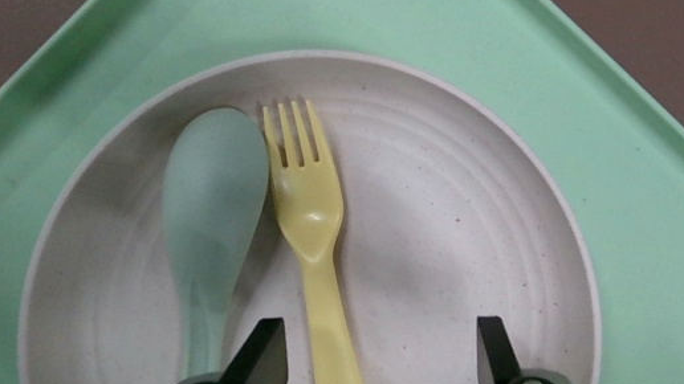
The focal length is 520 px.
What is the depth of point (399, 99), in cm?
19.1
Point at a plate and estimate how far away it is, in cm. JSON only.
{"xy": [477, 223], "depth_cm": 20.1}
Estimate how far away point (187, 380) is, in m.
0.187
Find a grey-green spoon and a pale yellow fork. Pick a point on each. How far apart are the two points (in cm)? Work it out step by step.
Grey-green spoon: pixel (211, 209), depth ≈ 17.3 cm
Pale yellow fork: pixel (316, 276), depth ≈ 19.0 cm
Offset across the image ≈ 4.2 cm
Depth offset = 19.0 - 17.3 = 1.7 cm
Total distance = √(offset across the image² + depth offset²) = √(4.2² + 1.7²) = 4.5 cm
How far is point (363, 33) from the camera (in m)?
0.206
